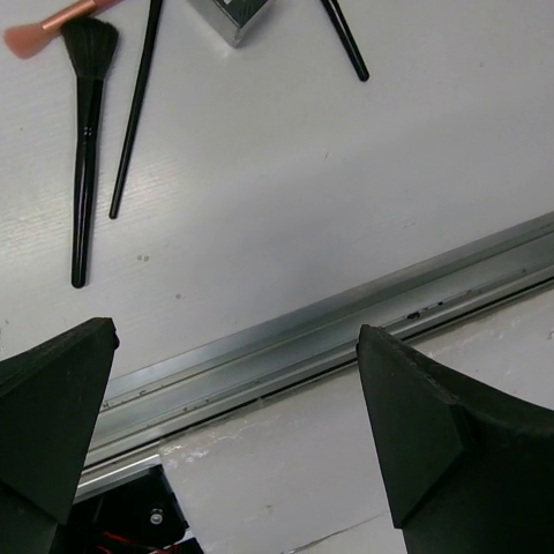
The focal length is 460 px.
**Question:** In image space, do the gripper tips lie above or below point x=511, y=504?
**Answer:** In the picture, the gripper tips are above point x=511, y=504.

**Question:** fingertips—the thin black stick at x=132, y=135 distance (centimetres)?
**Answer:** It measures 23.7 centimetres.

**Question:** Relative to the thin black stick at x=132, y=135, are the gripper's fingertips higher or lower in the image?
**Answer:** In the image, the gripper's fingertips appear lower than the thin black stick at x=132, y=135.

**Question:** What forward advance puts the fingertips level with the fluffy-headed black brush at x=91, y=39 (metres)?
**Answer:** The fluffy-headed black brush at x=91, y=39 is 0.243 metres ahead.

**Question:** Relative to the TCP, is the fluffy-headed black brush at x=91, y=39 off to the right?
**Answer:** nope

